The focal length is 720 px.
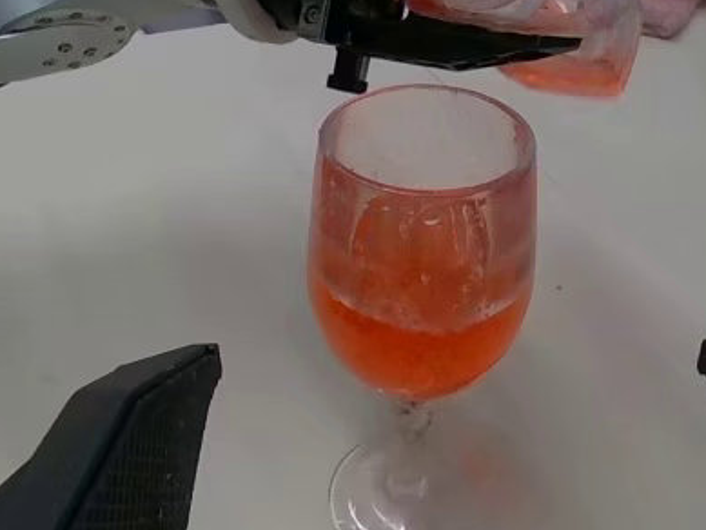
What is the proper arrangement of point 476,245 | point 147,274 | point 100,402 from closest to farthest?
point 100,402
point 476,245
point 147,274

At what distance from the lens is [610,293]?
0.390 m

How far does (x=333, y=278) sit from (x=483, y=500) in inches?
5.75

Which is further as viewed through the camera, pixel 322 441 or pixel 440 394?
pixel 322 441

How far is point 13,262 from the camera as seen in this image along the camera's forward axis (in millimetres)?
412

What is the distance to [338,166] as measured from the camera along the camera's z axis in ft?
0.601

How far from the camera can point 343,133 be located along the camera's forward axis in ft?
0.645

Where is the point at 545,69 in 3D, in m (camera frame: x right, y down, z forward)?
(0.063, -0.064, 0.236)

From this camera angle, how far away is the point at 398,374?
0.669 ft

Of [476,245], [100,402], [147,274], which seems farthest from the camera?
[147,274]

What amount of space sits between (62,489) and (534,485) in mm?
263

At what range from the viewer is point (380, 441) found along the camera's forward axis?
1.031 ft

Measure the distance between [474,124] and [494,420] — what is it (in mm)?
165

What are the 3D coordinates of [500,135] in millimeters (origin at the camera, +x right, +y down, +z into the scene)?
(41, -36, 201)

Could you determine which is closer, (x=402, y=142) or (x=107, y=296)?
(x=402, y=142)

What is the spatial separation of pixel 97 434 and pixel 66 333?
32.1 centimetres

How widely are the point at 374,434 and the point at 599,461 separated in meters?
0.099

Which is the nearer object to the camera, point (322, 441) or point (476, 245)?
point (476, 245)

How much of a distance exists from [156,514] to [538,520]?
23.9cm

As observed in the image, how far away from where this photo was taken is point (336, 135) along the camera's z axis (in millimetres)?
195

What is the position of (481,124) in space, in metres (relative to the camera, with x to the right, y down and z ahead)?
(0.037, -0.040, 0.203)

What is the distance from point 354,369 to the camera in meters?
0.214

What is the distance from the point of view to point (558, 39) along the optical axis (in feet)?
0.717
